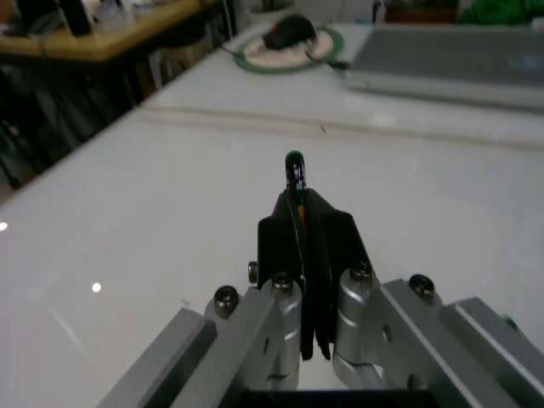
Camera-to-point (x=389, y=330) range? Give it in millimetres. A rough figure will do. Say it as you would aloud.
Seventy-six millimetres.

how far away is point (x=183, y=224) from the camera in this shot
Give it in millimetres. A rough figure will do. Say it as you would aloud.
Two hundred sixty-eight millimetres.

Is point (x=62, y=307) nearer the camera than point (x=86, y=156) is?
Yes.

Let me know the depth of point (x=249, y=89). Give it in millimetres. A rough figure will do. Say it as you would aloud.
Four hundred forty-five millimetres.

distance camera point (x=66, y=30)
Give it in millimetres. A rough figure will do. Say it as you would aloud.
One thousand eighty-one millimetres.

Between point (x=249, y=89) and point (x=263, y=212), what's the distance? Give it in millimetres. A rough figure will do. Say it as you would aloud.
Two hundred thirty-three millimetres.

